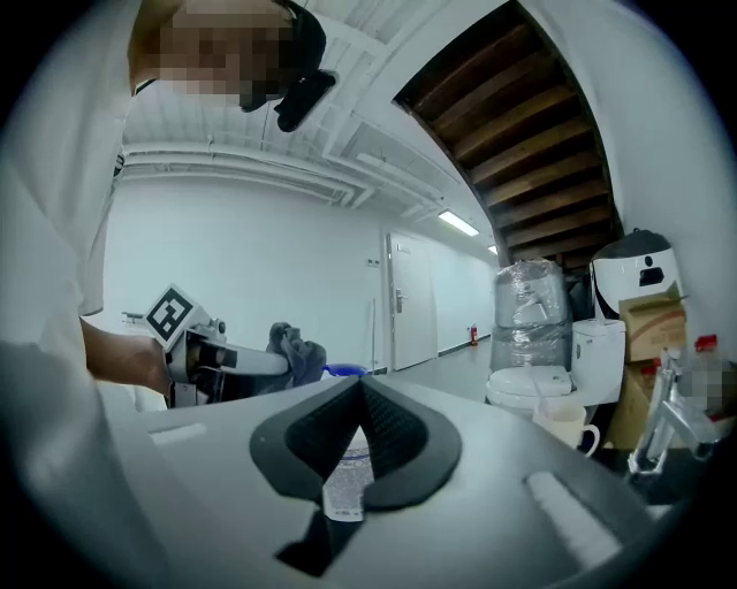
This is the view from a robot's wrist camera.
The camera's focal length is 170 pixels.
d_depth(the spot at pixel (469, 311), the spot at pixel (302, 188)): 1.7 m
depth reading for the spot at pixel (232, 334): 1.4 m
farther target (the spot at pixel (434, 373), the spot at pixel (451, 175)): the spot at pixel (434, 373)
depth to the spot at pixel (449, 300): 3.1 m
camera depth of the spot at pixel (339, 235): 2.1 m
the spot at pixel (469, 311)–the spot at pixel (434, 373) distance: 2.1 m
